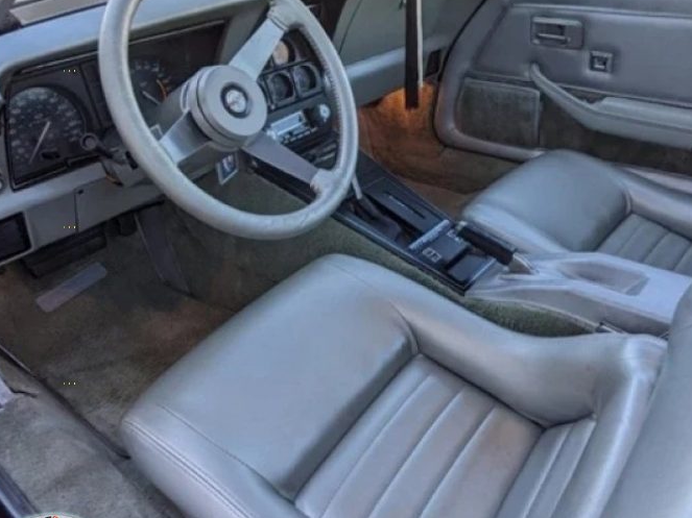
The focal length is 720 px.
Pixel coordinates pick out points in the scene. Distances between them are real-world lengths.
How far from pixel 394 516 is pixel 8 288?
1.43m

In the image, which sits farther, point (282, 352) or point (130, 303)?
point (130, 303)

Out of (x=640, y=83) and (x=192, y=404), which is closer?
(x=192, y=404)

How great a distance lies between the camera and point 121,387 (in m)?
1.95

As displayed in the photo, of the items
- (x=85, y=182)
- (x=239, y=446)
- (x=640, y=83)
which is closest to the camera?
(x=239, y=446)

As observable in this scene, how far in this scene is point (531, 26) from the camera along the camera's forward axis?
237 cm

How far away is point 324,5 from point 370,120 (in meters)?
0.78

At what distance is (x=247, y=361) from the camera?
49.4 inches

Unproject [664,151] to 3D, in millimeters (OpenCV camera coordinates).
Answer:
(977, -330, 2188)

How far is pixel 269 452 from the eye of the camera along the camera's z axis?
1.13 m

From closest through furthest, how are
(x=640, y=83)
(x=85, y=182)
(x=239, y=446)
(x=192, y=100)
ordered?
(x=239, y=446), (x=192, y=100), (x=85, y=182), (x=640, y=83)

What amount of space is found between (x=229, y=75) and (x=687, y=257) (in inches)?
47.6

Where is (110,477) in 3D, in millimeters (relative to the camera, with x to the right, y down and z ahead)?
(-447, 415, 1387)

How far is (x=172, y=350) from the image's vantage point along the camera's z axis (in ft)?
6.83

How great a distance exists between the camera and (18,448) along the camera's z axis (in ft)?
4.76

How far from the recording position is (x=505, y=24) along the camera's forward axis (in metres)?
2.44

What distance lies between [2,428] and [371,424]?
803 mm

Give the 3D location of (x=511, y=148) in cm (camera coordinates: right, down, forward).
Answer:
(59, -40, 256)

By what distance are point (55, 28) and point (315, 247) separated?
2.53 ft

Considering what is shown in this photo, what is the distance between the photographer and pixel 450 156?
107 inches

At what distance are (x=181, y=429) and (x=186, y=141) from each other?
21.1 inches

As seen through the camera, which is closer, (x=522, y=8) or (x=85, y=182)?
(x=85, y=182)

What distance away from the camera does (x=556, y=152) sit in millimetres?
2063
